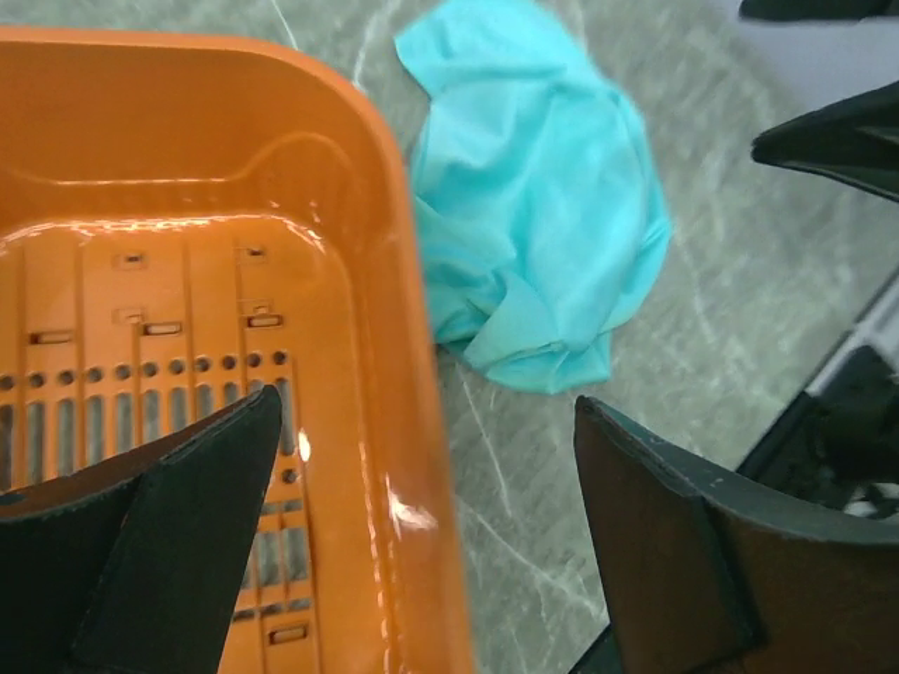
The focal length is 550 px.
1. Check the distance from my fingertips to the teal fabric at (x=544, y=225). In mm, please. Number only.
282
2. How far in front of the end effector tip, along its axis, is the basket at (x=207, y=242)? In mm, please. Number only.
200
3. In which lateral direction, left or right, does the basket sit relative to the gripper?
left
